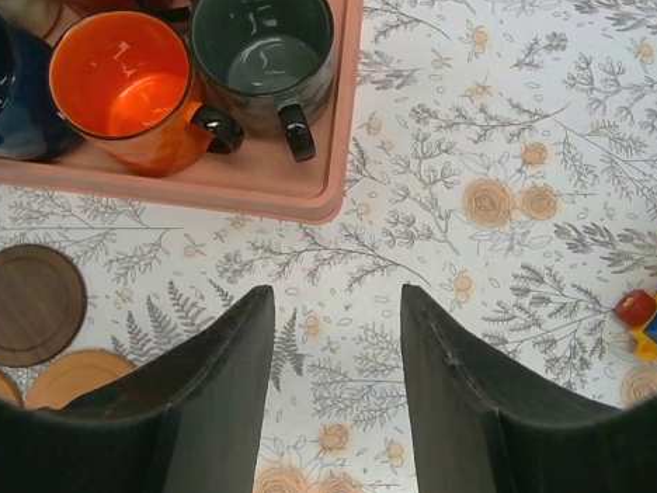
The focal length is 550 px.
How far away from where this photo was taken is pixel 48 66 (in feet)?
1.091

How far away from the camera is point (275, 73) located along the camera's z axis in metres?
0.405

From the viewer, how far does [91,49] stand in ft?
1.169

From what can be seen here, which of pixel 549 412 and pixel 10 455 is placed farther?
pixel 549 412

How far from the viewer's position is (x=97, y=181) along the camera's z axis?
1.287 ft

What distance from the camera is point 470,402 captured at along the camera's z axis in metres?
0.073

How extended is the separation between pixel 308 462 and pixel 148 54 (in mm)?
309

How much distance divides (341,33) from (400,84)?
0.062m

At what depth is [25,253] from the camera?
415mm

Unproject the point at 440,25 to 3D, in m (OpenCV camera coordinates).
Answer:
(0.092, -0.181, 0.445)

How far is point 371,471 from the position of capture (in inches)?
15.65

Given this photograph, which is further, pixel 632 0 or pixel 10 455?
pixel 632 0

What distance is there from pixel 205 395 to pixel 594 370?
0.398 metres

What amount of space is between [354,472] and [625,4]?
434 millimetres

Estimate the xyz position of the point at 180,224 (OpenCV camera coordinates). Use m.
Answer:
(-0.113, -0.017, 0.423)

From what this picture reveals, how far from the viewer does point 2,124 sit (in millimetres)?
331

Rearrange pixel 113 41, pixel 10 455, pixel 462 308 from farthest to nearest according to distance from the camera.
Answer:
1. pixel 462 308
2. pixel 113 41
3. pixel 10 455

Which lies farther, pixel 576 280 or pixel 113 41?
pixel 576 280

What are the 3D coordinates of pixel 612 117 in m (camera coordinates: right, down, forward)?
(0.229, -0.104, 0.433)

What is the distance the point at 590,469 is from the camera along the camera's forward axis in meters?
0.044

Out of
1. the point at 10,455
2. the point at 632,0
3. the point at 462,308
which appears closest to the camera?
the point at 10,455

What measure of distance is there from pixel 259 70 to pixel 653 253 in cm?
33.1

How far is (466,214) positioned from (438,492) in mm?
349
